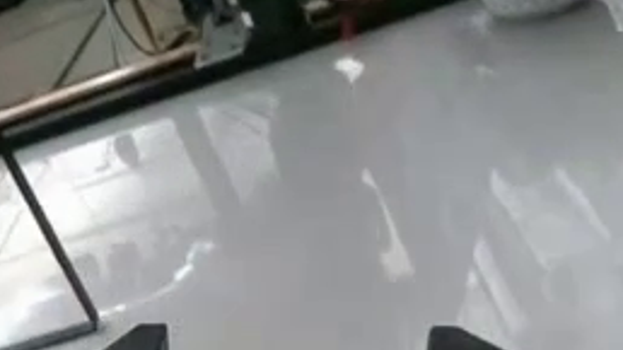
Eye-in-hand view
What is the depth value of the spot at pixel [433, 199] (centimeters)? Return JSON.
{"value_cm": 35.7}
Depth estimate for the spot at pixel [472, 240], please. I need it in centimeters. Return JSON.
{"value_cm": 32.3}
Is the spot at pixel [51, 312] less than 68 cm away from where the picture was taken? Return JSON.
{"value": true}
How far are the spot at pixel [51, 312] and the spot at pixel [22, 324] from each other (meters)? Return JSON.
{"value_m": 0.017}
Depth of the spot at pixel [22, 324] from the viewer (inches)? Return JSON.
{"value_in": 15.1}
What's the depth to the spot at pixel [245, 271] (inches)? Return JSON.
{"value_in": 14.1}
